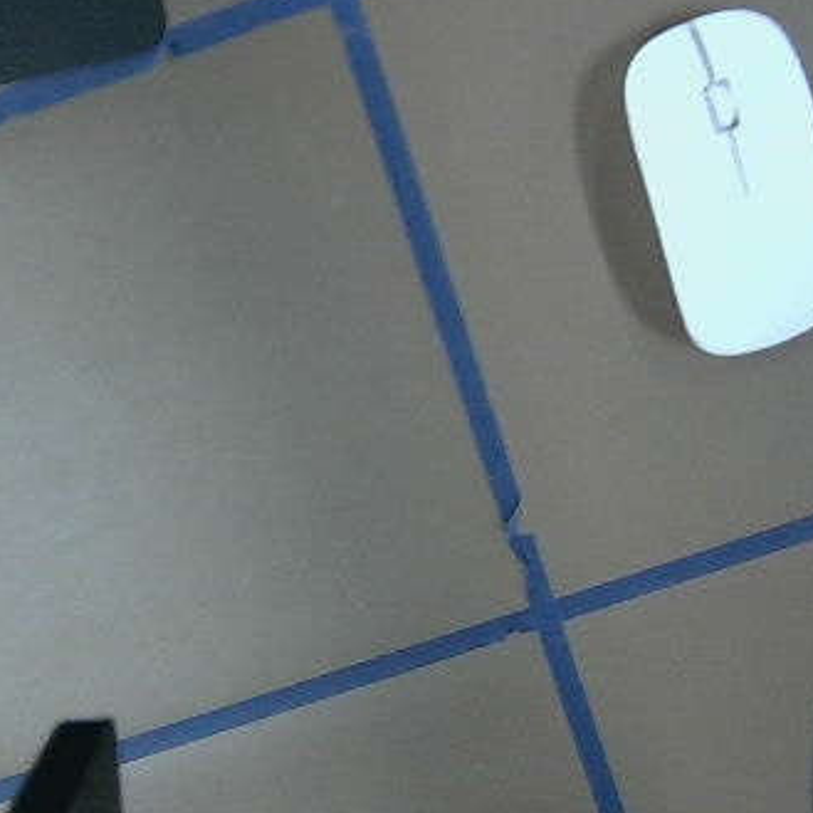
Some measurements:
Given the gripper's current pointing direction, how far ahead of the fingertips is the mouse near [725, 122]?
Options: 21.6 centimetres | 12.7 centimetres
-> 21.6 centimetres
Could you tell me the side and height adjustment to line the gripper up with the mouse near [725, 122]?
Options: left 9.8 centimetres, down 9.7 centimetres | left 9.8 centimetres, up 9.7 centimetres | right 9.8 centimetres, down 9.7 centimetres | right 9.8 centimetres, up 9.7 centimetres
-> right 9.8 centimetres, up 9.7 centimetres
